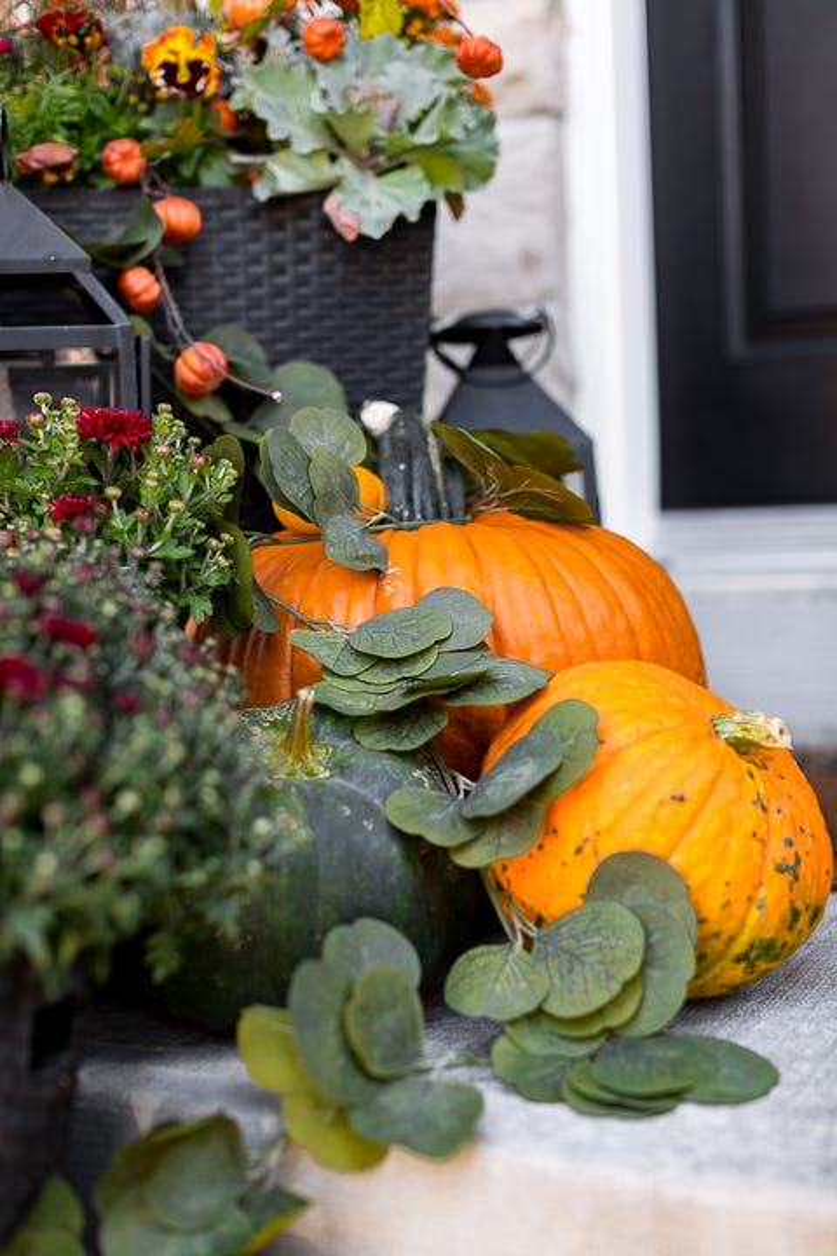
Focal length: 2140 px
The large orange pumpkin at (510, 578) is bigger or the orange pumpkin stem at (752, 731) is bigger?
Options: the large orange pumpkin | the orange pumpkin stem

the large orange pumpkin

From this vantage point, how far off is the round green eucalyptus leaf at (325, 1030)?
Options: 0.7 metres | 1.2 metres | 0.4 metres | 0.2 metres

1.2 metres

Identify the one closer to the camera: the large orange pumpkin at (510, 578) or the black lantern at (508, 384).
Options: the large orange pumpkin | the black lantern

the large orange pumpkin

